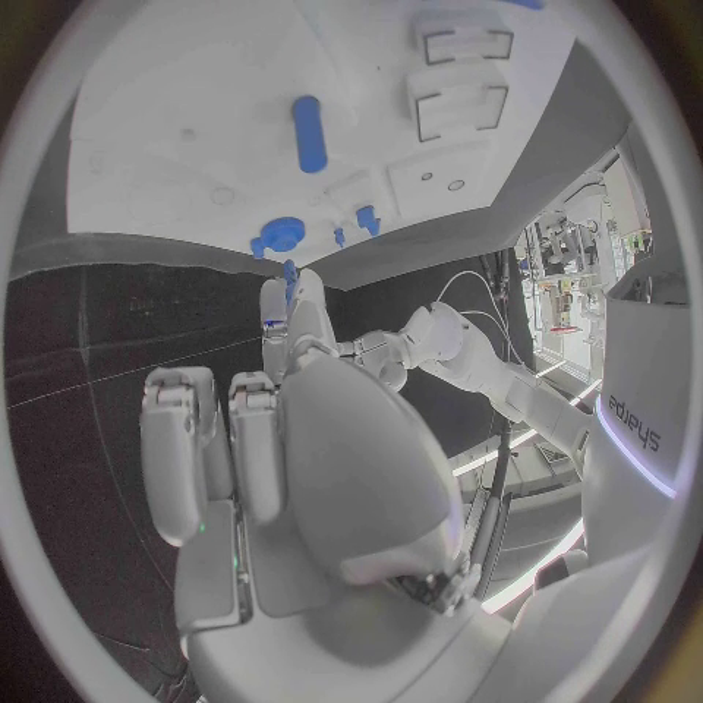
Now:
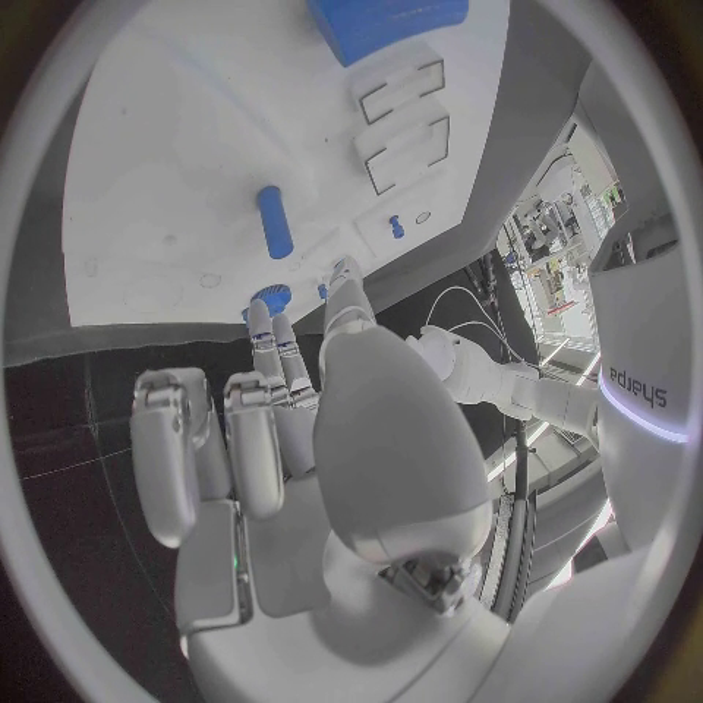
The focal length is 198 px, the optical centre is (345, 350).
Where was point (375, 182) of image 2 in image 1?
[421, 126]
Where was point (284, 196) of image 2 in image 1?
[324, 111]
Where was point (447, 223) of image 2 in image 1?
[477, 201]
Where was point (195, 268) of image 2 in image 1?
[209, 177]
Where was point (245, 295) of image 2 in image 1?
[257, 221]
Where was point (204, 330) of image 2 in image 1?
[208, 254]
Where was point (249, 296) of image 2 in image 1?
[261, 224]
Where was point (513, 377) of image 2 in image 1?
[511, 377]
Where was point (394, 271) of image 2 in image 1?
[413, 237]
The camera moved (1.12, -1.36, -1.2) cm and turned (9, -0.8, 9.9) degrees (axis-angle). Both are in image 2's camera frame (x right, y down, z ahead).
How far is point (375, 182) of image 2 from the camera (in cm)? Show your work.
Match in image 1: (421, 126)
Lens distortion: too large to triangulate
Depth by eye ≈ 13.1 cm
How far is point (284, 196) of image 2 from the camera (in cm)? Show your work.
Match in image 1: (324, 111)
Lens distortion: too large to triangulate
Depth by eye ≈ 12.5 cm
